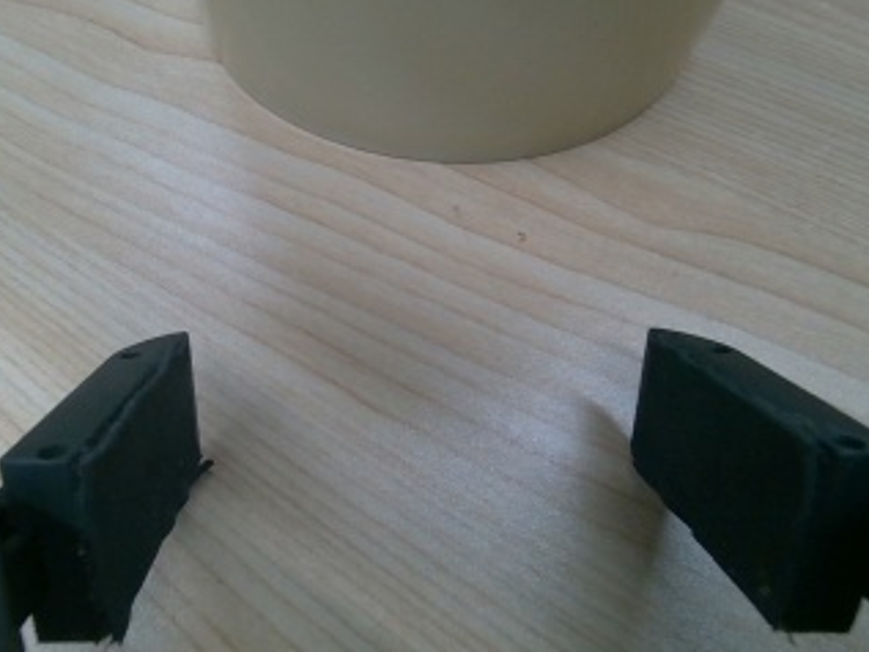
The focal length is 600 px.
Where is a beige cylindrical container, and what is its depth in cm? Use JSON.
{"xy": [442, 78], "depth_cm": 11.7}
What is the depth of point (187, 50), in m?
0.16
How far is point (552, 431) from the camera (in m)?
0.11
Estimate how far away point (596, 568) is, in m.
0.10
